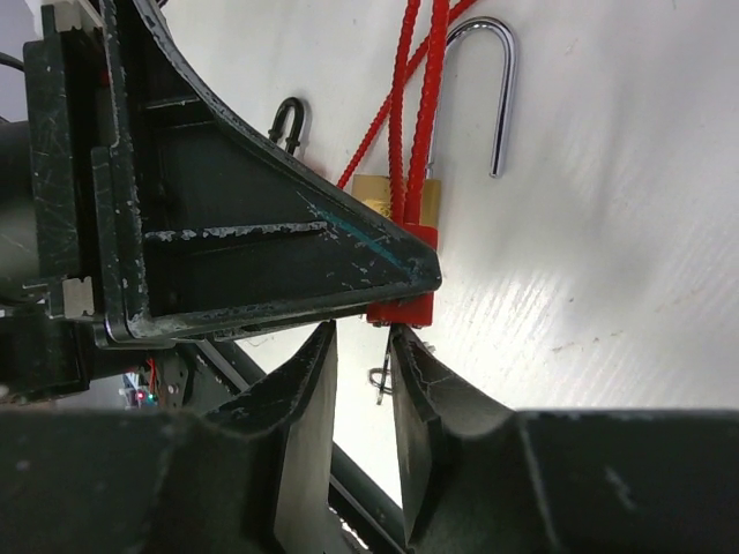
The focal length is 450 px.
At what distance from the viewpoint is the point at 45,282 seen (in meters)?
0.103

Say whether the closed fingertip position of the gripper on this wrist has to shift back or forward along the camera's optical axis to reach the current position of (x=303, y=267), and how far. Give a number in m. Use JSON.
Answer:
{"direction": "back", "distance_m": 0.025}

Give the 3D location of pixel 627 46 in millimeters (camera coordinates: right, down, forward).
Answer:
(109, -98, 188)

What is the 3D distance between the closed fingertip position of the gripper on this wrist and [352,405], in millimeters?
174

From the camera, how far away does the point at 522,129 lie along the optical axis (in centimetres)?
21.9

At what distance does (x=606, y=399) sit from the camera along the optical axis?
0.668 feet

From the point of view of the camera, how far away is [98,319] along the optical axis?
104mm

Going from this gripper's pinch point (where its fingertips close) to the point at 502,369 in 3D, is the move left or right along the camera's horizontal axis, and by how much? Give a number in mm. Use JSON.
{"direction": "right", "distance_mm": 72}

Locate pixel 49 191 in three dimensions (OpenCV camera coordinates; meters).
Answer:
(-0.079, -0.021, 0.110)

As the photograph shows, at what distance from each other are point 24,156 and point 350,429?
0.817ft

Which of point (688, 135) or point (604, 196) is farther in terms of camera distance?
point (604, 196)

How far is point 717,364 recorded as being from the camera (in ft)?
0.578

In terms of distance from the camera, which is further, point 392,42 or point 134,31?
point 392,42

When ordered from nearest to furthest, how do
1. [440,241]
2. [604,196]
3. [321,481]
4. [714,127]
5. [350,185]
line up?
1. [321,481]
2. [714,127]
3. [604,196]
4. [440,241]
5. [350,185]

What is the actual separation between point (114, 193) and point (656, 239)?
19.8 cm

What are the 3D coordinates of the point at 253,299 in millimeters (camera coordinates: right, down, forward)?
(-31, 6, 122)

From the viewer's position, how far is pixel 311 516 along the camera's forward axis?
73mm

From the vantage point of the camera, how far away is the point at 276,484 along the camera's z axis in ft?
0.174

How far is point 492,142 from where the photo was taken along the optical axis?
0.753 feet

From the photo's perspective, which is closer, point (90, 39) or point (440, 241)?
point (90, 39)

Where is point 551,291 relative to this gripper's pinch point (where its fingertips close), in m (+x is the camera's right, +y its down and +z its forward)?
(0.089, -0.011, 0.066)

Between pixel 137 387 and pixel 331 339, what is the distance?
1.580ft

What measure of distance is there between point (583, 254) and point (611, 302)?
25 millimetres

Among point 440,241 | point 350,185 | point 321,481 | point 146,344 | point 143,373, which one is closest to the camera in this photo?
point 321,481

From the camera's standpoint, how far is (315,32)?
0.304 metres

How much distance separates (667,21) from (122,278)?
21.7cm
